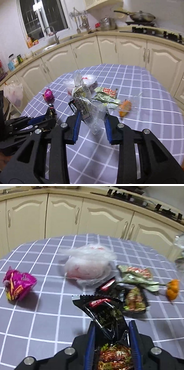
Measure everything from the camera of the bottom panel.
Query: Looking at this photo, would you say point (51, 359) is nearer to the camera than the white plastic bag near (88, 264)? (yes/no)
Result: Yes.
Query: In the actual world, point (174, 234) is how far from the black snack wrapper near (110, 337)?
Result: About 84.7 centimeters.
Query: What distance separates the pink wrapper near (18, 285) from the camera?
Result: About 16.3 centimeters.
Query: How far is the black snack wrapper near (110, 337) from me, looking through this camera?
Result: About 10.9 centimeters.
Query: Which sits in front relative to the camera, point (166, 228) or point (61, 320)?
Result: Point (61, 320).
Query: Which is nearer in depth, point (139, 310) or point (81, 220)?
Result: Point (139, 310).
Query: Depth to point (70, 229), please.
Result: About 110.2 centimeters.
